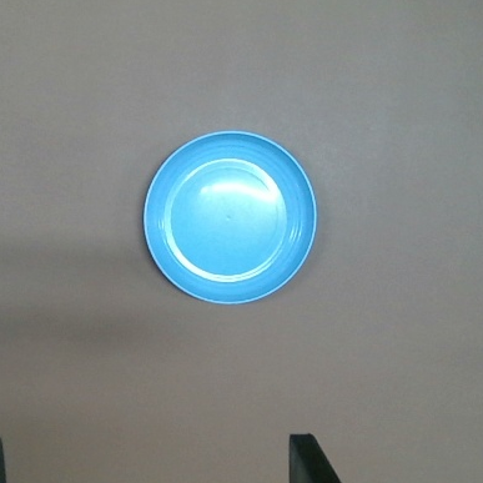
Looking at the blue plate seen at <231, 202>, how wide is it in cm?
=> The blue plate seen at <231, 202>: about 19.8 cm.
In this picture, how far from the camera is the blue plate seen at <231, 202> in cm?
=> Estimated at 56.8 cm.
